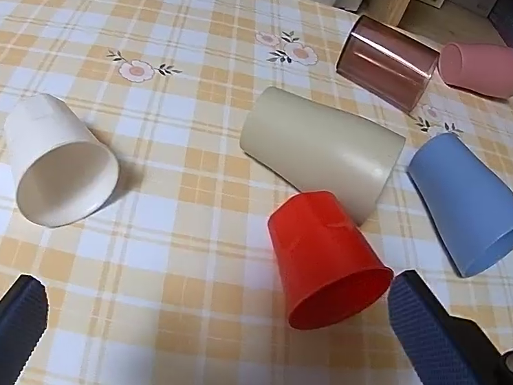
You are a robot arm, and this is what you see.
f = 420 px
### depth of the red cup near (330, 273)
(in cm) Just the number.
20.5

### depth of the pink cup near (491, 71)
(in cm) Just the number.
43.5

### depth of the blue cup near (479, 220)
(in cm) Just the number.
25.3

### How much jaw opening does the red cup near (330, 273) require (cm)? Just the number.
5.3

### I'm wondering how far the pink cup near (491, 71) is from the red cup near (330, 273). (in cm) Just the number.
39.8

